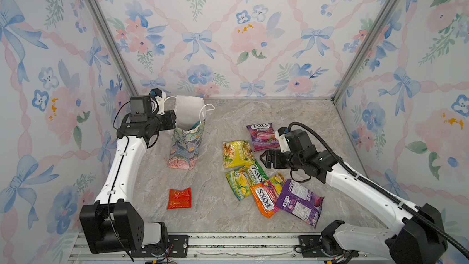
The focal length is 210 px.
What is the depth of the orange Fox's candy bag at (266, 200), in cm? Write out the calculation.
Opposite edges: (255, 204), (277, 195)
Physical span ≈ 9.3 cm
Span in the image = √((277 − 255)² + (204 − 195)²) = 24 px
Distance = focal length × physical span / span in the image = 210 × 9.3 / 24 = 81.4 cm
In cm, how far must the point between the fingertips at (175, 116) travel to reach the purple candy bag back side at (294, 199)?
57.7
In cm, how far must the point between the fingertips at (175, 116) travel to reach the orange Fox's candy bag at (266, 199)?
49.7
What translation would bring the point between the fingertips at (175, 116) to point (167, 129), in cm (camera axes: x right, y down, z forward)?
-0.5, 4.7, -9.7
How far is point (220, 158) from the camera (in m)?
0.983
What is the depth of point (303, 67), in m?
1.117
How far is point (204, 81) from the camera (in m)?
1.180
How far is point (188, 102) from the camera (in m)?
0.895
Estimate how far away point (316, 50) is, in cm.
103.1
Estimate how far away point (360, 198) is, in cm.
49.5
